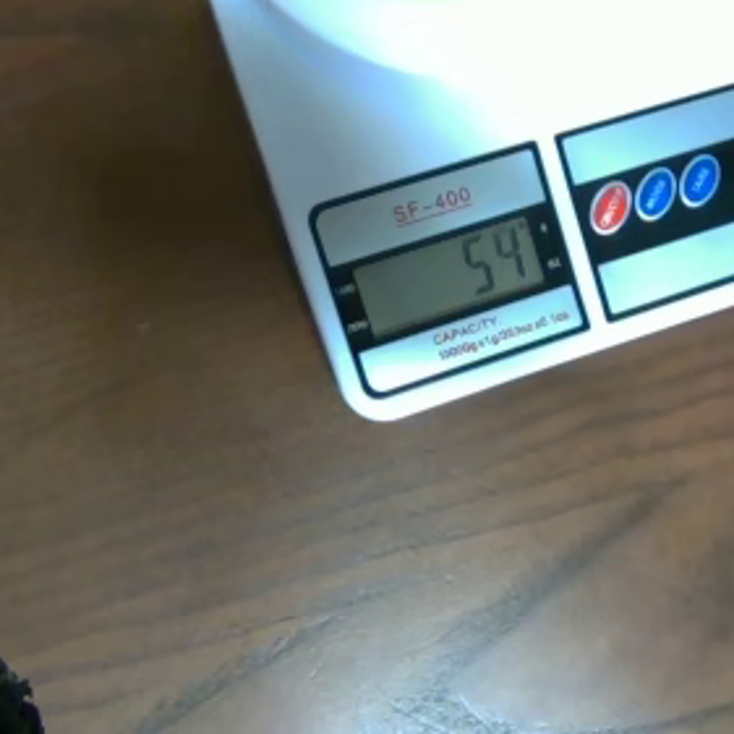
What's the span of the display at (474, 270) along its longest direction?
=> 0.051 meters
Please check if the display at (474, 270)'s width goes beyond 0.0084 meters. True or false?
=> true
